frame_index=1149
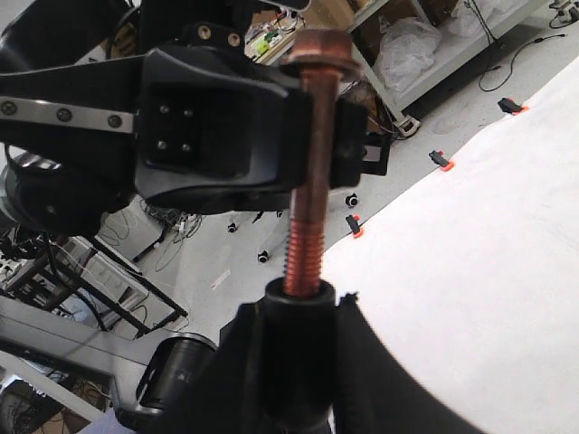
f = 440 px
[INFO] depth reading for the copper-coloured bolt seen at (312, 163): 104 mm
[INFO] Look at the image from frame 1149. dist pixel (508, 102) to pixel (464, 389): 451 mm
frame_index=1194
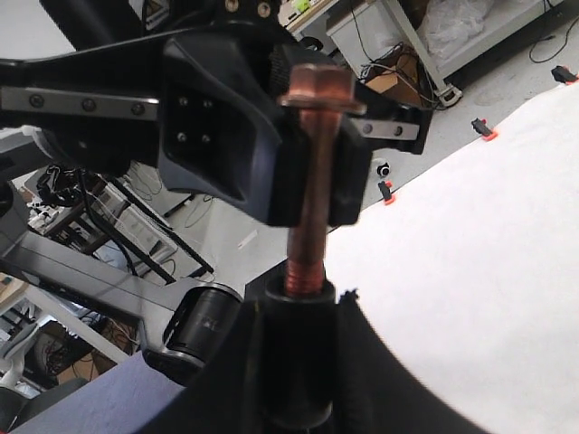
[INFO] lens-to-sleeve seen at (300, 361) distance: 101 mm
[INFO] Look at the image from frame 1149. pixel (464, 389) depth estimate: 413 mm
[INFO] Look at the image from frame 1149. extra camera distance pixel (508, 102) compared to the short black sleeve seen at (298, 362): 580 mm
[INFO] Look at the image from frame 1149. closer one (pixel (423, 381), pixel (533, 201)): pixel (423, 381)
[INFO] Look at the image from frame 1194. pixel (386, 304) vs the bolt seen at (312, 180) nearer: the bolt seen at (312, 180)
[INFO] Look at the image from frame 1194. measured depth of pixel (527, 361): 385 mm
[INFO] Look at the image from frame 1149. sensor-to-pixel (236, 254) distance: 2889 mm
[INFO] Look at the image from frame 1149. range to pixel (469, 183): 619 mm
